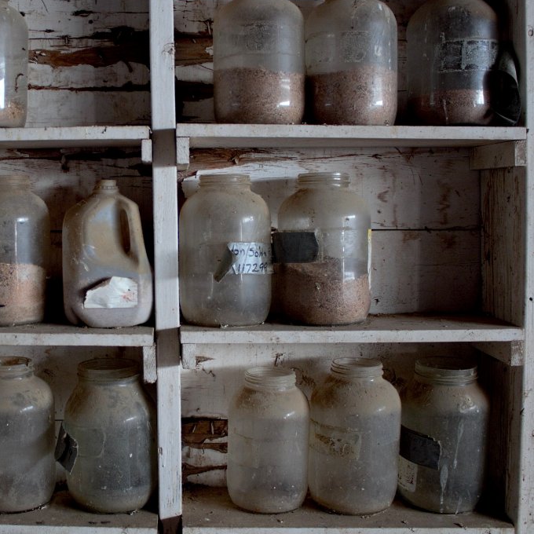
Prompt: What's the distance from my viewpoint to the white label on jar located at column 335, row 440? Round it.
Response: 1.6 m

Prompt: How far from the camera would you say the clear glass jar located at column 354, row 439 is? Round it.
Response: 1.6 m

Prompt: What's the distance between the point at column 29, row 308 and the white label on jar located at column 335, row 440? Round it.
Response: 0.6 m

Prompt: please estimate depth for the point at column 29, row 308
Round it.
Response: 1.6 m

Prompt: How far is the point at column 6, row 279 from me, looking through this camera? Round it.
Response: 1.6 m

